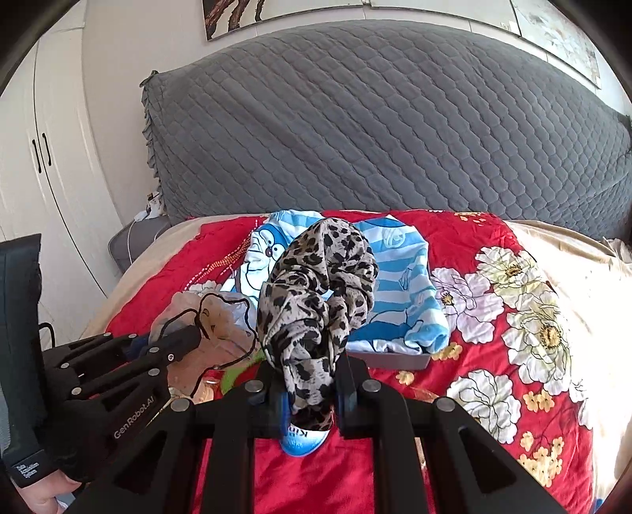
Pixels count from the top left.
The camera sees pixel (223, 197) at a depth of 71.3 centimeters.
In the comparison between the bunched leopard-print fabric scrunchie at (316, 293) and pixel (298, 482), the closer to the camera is the bunched leopard-print fabric scrunchie at (316, 293).
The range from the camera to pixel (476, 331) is 26.7 centimeters.
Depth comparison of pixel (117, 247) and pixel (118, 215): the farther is pixel (118, 215).
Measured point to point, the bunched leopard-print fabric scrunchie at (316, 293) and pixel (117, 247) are 120.6 centimeters apart.
